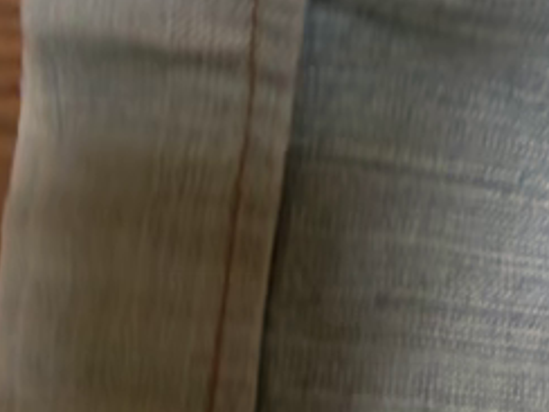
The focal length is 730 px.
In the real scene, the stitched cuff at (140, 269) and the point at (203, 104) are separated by 3 cm, point to point.
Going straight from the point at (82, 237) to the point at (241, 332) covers 3 cm.
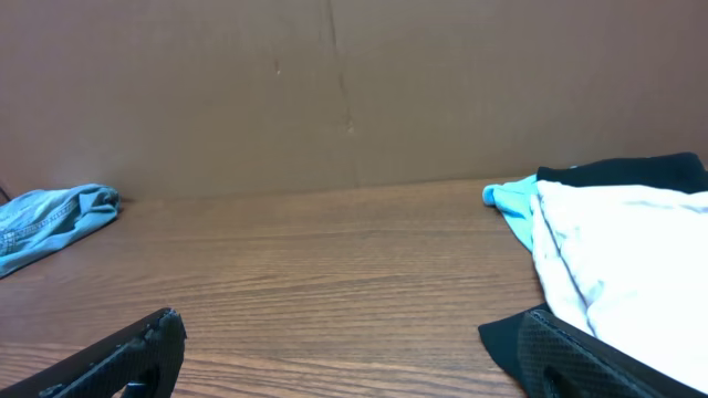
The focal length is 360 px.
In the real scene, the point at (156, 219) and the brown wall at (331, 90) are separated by 40 cm, point to point.
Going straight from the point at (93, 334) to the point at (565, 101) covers 69 cm.
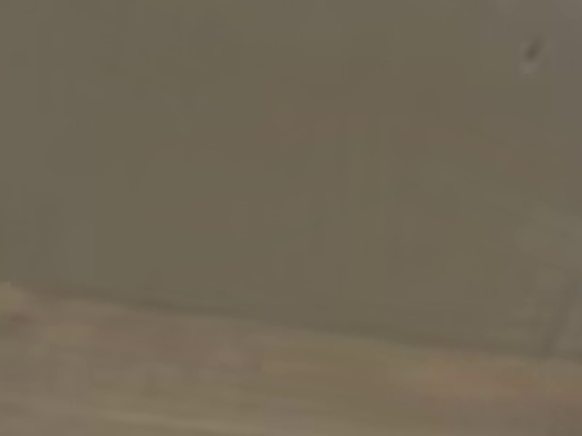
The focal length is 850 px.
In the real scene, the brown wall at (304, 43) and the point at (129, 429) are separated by 28 cm, point to point.
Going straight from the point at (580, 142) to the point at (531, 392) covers 18 cm.
